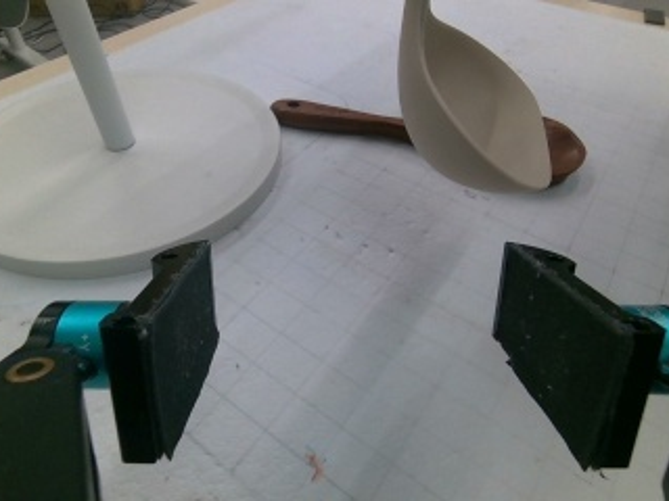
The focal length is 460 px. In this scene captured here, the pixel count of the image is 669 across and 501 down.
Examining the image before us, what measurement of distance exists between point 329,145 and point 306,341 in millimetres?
158

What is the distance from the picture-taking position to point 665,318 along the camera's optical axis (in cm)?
8.5

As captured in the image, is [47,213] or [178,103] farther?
[178,103]

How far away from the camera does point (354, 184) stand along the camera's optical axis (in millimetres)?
289

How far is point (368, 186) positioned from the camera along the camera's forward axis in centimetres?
28.7

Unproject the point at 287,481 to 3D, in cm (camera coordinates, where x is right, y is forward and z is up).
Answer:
(-1.8, 16.9, -8.7)

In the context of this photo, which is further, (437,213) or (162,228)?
(437,213)

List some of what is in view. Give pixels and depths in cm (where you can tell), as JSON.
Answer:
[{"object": "beige bowl", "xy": [469, 115]}, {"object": "brown spoon", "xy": [350, 120], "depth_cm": 31.7}]

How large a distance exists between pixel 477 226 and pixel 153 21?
389 millimetres

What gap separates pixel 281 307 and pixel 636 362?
0.166 m

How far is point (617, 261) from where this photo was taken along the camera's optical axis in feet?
0.838

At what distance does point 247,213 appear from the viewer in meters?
0.262

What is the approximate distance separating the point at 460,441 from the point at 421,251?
103mm

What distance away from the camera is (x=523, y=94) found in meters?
0.222

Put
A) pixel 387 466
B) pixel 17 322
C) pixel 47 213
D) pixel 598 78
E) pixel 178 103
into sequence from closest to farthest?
pixel 387 466 < pixel 17 322 < pixel 47 213 < pixel 178 103 < pixel 598 78

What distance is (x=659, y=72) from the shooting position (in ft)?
1.372

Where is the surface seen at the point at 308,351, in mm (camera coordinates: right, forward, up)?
(-12, 207, -46)

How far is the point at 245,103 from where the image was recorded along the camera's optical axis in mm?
329
